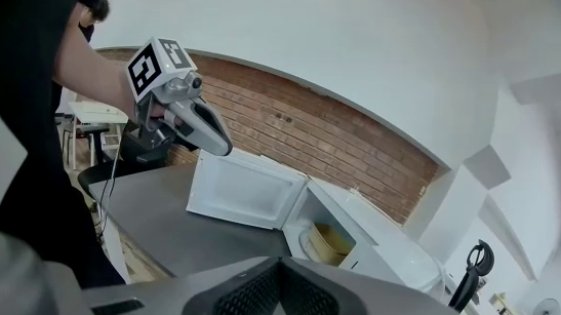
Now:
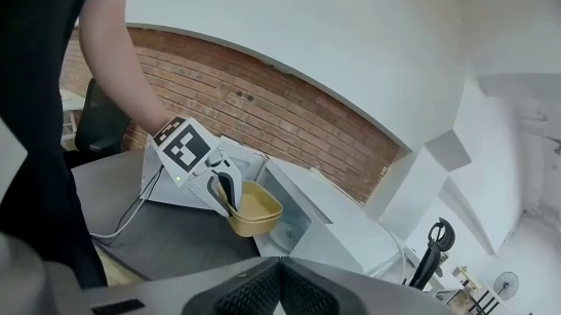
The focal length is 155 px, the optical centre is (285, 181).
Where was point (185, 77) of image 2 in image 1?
[227, 100]
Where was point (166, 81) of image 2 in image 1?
[210, 103]
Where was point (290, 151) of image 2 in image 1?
[327, 171]
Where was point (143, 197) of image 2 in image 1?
[189, 210]
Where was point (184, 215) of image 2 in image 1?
[227, 229]
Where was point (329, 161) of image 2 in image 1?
[366, 181]
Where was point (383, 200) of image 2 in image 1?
[421, 221]
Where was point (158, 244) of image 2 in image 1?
[203, 255]
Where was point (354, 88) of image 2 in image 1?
[390, 107]
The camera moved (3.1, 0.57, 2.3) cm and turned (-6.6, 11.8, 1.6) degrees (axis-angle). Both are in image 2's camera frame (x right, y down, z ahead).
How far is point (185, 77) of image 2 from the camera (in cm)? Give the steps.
Match in image 1: (227, 100)
Lens distortion: too large to triangulate
Estimated depth ≈ 76.8 cm
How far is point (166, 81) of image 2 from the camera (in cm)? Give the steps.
Match in image 1: (210, 103)
Lens distortion: too large to triangulate
Estimated depth ≈ 76.1 cm
